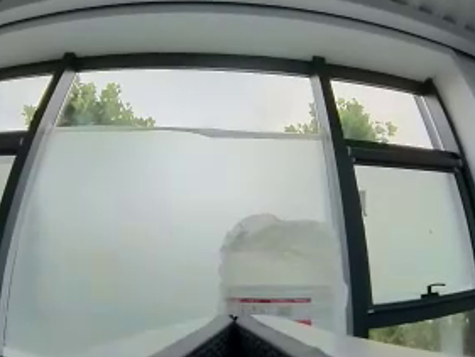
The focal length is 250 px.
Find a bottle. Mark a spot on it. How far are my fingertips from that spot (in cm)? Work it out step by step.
Where the fingertips would meet: at (245, 310), depth ≈ 11.0 cm
Bottle: at (279, 258), depth ≈ 47.2 cm
Ahead = object depth − fingertip depth = 47.2 − 11.0 = 36.2 cm
Right of the fingertips ≈ 9.0 cm
Down from the fingertips ≈ 7.0 cm
Straight-line distance = √(ahead² + right² + down²) = √(36.2² + 9.0² + 7.0²) = 38.0 cm
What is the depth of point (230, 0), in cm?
128.0
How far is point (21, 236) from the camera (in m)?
1.104
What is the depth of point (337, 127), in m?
1.311
